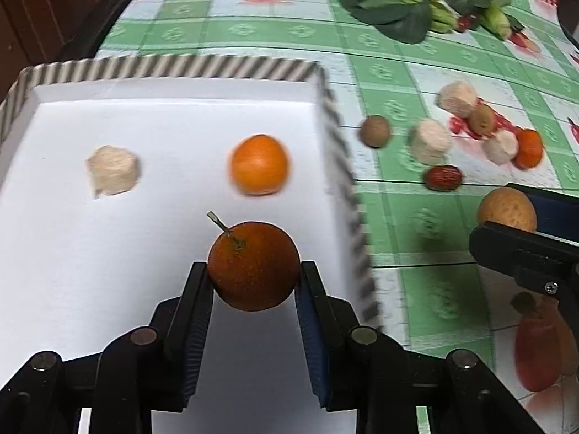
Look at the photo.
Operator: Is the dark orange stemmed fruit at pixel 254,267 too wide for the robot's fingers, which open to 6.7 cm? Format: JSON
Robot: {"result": false}
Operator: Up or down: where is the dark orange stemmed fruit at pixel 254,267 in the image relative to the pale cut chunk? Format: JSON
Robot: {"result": "down"}
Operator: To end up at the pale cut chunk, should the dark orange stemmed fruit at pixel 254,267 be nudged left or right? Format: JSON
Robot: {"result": "left"}
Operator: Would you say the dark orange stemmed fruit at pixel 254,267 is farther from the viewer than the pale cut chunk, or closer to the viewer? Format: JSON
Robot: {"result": "closer"}
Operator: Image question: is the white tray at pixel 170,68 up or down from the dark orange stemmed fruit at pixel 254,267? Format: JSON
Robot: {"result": "up"}
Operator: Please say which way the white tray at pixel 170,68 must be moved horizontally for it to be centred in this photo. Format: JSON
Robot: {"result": "right"}
